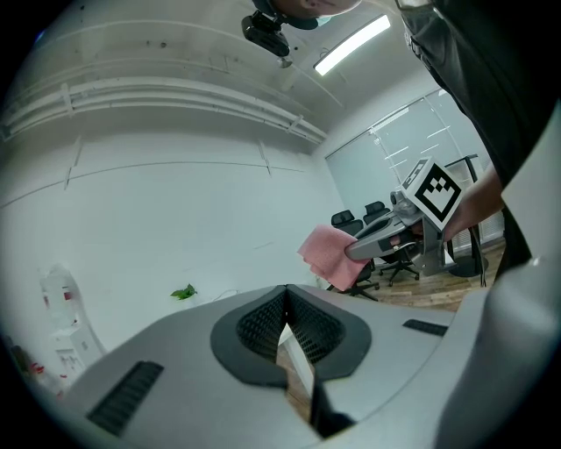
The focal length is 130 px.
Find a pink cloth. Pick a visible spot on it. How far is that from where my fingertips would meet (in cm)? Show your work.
Where the fingertips would meet: at (290, 284), depth ≈ 11.0 cm
Pink cloth: at (322, 250), depth ≈ 21.4 cm
Ahead = object depth - fingertip depth = 21.4 - 11.0 = 10.4 cm
Right of the fingertips ≈ 6.0 cm
Down from the fingertips ≈ -0.8 cm
Total distance = √(ahead² + right² + down²) = √(10.4² + 6.0² + (-0.8)²) = 12.0 cm
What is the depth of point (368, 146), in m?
1.92
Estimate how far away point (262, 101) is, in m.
1.32
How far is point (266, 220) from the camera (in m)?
1.64
